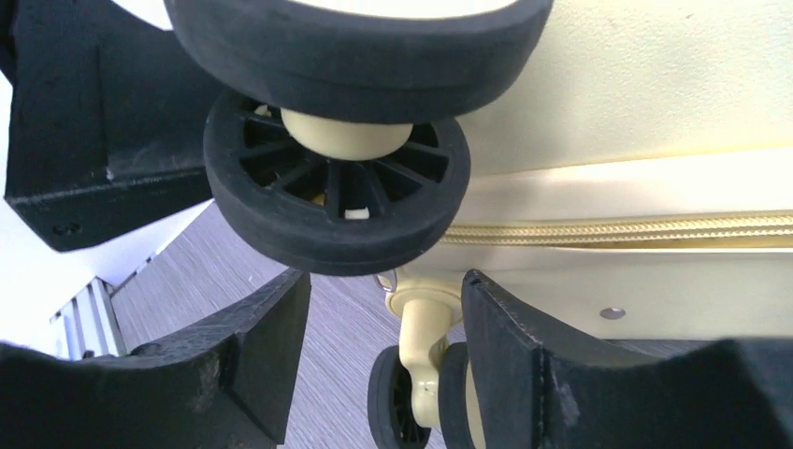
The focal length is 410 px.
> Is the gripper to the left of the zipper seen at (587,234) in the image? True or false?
true
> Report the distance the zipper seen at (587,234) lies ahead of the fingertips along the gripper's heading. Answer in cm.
Looks like 0.7 cm.
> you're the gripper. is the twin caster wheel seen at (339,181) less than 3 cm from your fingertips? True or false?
false
